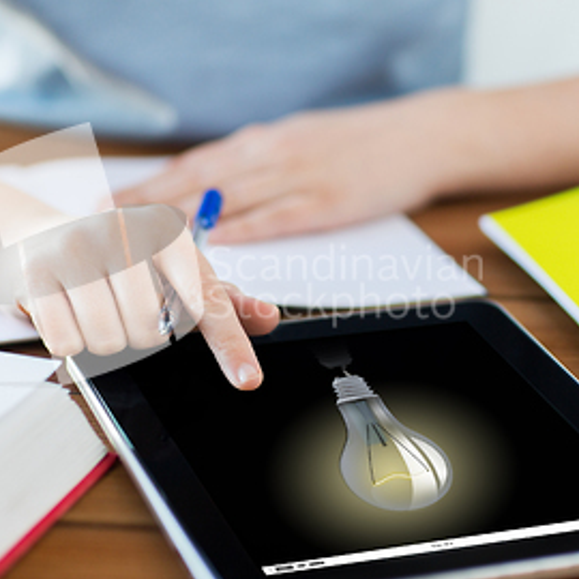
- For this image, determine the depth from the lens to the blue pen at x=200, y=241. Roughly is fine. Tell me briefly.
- It's roughly 69 centimeters from the lens.
